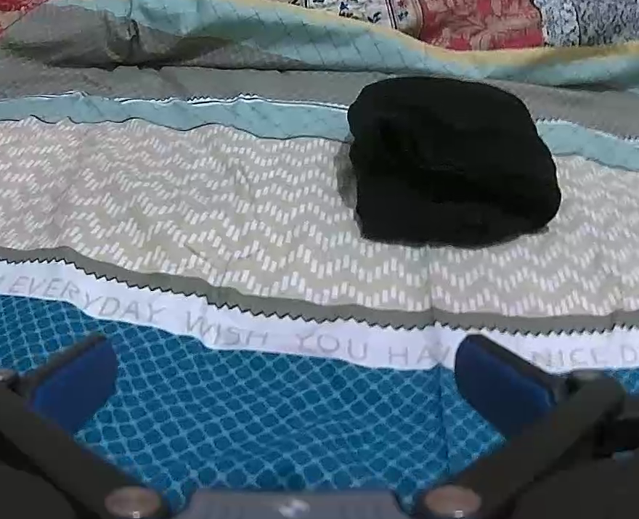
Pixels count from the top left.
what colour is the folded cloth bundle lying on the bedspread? black
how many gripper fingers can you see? two
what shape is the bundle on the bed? It's a compact, roughly square lump with rounded corners.
From where the camera sits, does the spot at pixel 228,446 lie nearer than the spot at pixel 456,490? no
Going by depth from the camera, is the spot at pixel 202,44 the nearer one relative to the patterned bedspread at 163,210? no
